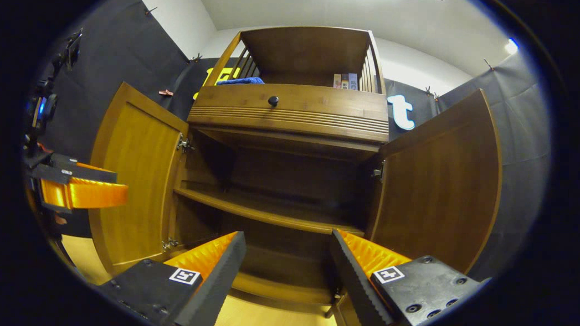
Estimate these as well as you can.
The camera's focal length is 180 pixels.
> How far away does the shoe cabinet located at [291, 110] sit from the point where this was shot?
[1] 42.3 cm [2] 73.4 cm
[1] 42.3 cm
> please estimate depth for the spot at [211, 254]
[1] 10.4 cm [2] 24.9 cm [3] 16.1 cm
[1] 10.4 cm
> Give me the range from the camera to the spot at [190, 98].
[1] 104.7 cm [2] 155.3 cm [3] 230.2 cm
[1] 104.7 cm
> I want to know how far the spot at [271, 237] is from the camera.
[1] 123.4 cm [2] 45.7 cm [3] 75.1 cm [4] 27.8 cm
[3] 75.1 cm
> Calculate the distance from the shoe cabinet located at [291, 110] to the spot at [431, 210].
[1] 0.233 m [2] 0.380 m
[2] 0.380 m
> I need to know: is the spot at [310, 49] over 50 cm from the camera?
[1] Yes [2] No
[1] Yes
